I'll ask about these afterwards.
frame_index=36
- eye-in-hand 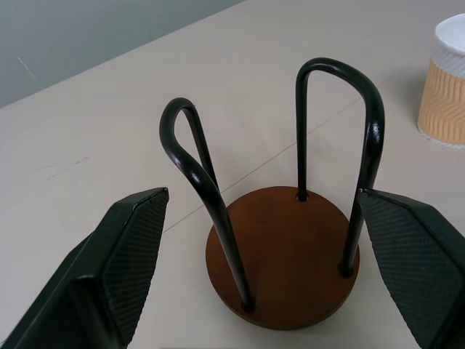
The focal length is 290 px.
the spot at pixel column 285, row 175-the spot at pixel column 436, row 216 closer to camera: spot at pixel column 436, row 216
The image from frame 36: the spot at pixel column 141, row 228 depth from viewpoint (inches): 3.0
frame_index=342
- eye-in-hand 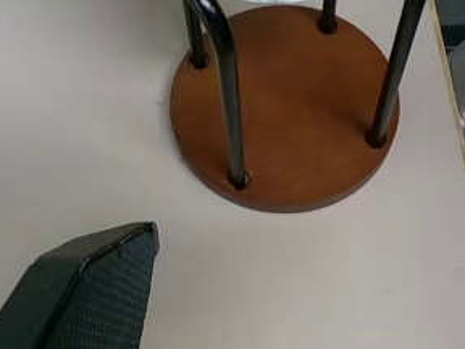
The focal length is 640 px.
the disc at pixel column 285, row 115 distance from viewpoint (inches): 11.2
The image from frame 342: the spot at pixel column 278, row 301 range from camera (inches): 10.5
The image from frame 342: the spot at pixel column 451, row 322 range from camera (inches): 10.2
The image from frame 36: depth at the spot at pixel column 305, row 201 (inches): 9.0
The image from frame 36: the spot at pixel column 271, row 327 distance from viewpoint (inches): 6.9
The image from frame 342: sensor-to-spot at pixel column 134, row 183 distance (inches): 11.4
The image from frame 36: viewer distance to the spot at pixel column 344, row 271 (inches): 6.9
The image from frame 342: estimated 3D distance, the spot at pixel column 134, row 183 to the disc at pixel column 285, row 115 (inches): 2.9
